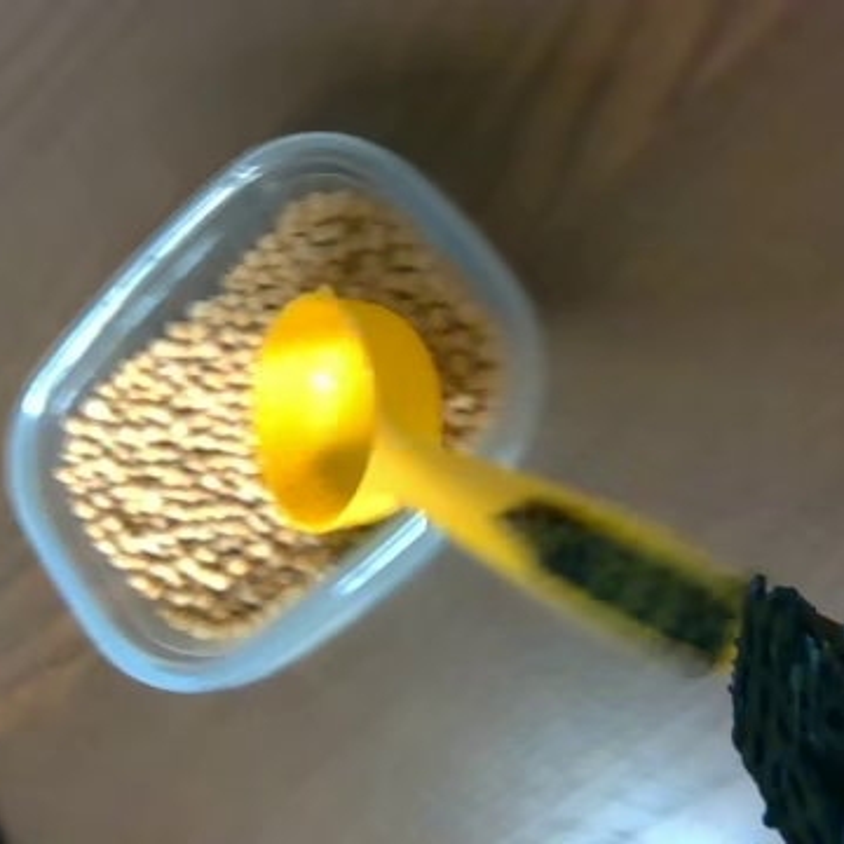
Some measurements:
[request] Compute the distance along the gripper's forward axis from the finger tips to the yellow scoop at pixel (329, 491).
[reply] approx. 119 millimeters
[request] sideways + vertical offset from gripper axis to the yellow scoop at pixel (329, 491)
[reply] left: 1 millimeter, then down: 39 millimeters
